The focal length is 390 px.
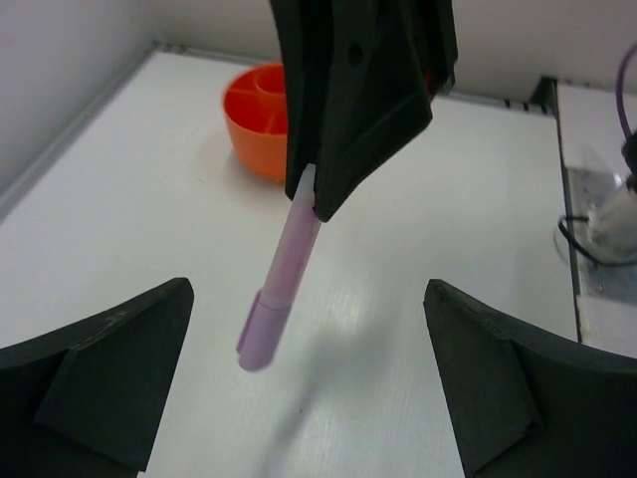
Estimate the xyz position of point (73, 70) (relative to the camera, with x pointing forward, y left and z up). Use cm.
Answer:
(60.4, 39.0, 27.3)

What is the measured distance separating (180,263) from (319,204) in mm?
305

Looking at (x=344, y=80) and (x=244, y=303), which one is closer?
(x=344, y=80)

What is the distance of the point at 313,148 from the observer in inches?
8.11

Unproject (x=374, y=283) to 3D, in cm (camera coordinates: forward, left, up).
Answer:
(43.8, -6.0, -4.4)

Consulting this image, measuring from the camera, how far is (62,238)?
47.0 centimetres

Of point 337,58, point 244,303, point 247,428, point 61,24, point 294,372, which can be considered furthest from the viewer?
point 61,24

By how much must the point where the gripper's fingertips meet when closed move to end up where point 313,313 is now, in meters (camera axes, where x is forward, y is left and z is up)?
(0.268, 0.003, -0.058)

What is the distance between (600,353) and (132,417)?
0.377 ft

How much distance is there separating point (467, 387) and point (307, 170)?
129 millimetres

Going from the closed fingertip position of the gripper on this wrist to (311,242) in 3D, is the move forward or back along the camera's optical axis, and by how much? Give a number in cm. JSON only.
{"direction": "forward", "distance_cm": 5.5}

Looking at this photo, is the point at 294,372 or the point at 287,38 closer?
the point at 287,38

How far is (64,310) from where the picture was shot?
418 millimetres

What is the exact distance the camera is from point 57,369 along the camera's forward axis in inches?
3.00

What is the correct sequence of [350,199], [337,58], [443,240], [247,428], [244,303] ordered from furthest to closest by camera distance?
[350,199]
[443,240]
[244,303]
[247,428]
[337,58]

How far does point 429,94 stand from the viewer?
196mm

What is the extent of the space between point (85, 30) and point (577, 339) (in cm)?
80.5

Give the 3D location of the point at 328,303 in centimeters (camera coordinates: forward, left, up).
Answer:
(42.4, -0.8, -6.4)

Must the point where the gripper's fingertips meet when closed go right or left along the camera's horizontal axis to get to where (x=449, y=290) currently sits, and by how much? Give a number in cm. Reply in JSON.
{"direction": "right", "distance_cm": 4.8}

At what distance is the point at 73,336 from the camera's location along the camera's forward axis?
3.54 inches

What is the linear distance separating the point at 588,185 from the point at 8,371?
61.5 cm

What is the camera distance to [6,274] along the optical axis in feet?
1.450

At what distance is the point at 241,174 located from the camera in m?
0.529

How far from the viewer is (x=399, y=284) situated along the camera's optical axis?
43.7cm

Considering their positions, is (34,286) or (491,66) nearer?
(34,286)

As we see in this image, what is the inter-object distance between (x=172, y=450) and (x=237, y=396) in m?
0.070

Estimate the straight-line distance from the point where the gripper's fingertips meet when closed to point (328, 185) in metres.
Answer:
0.064
